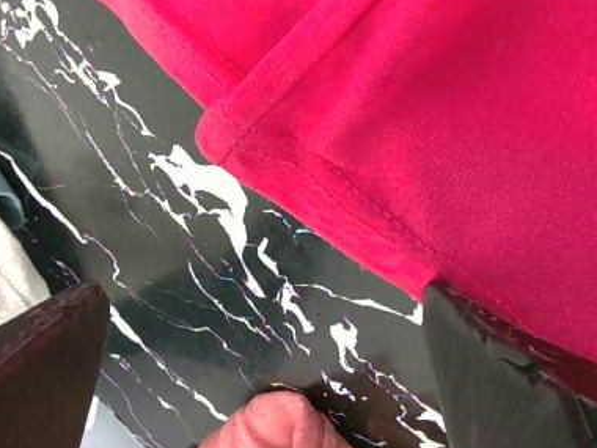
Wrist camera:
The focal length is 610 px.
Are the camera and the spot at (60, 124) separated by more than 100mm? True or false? True
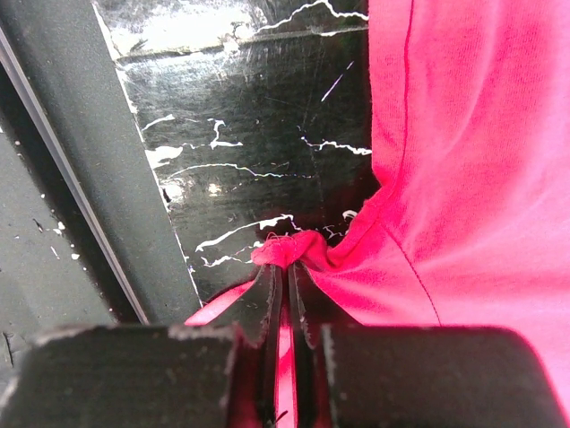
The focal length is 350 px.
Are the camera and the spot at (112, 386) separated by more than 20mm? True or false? True
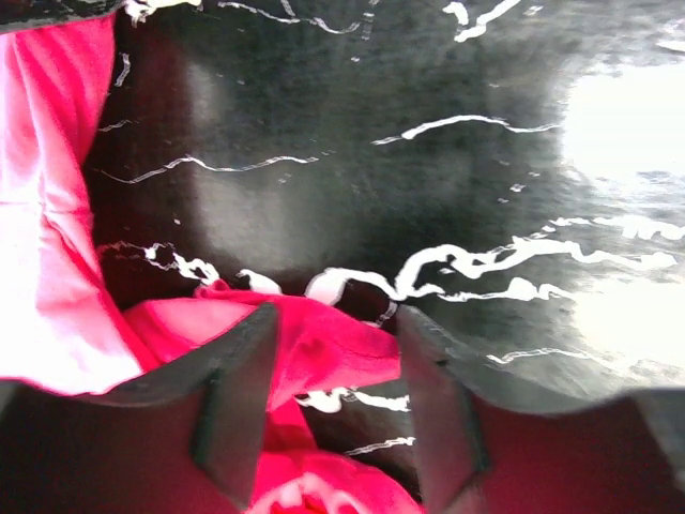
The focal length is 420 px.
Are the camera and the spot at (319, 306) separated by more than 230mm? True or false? False
